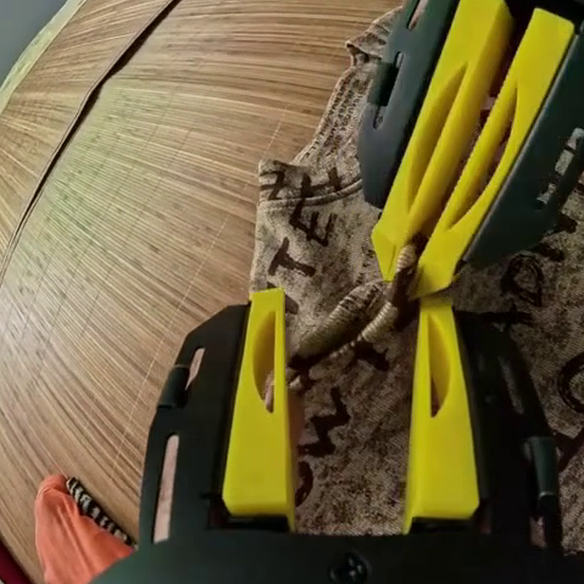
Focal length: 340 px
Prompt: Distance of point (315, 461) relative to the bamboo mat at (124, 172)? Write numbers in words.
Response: forty-three centimetres

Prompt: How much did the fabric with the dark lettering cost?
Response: I can't tell that from the photo.

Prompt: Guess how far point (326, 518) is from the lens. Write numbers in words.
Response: twenty-two centimetres

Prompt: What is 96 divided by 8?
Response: 12

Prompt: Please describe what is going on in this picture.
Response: Two grippers with yellow fingers and dark bodies are over a greyish-brown piece of fabric covered in dark letters, and part of the fabric is bunched up near their tips. The fabric lies on a brown surface made of thin slats. Something orange is visible in the lower left corner.

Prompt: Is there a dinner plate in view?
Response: No, there isn't one.

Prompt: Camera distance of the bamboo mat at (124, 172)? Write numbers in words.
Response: forty-four centimetres

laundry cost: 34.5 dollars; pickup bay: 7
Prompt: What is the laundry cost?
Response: 34.5 dollars

